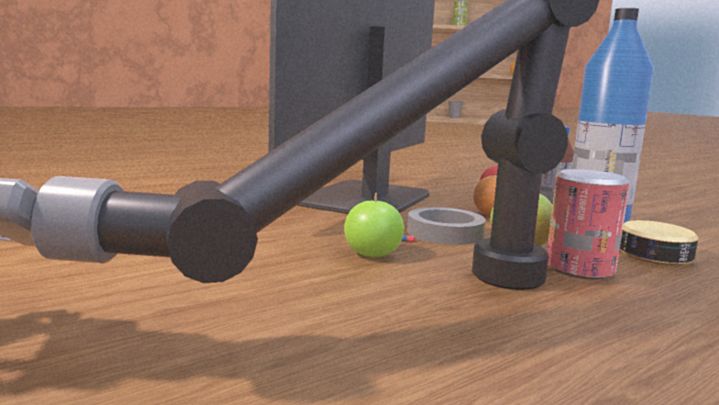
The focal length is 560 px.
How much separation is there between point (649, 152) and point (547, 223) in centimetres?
136.3

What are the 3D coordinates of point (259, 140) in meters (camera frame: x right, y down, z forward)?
(-0.301, -0.184, 1.655)

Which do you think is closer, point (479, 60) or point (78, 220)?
point (78, 220)

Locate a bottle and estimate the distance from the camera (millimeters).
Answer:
(615, 104), 765 millimeters

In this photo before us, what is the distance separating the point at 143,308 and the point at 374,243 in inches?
9.89

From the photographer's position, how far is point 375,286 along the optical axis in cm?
55.8

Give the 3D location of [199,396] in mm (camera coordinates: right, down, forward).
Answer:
(-103, 125, 357)

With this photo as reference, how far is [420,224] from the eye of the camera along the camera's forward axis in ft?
2.379

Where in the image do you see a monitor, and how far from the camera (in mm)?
(347, 57), 803 mm

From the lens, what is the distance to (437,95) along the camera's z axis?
460mm

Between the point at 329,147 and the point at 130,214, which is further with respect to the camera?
the point at 329,147

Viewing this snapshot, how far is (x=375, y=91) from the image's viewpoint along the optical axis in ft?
1.446

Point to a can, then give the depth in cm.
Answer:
(587, 223), 59.7 cm

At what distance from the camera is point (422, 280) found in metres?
0.582

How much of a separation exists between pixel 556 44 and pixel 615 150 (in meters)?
0.305

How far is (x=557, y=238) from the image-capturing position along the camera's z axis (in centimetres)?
62.3

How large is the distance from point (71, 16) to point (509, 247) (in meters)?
2.603

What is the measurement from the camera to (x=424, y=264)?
2.080 ft

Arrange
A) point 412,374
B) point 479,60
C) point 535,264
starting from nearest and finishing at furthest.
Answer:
point 412,374
point 479,60
point 535,264

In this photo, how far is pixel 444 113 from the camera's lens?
2.841 metres
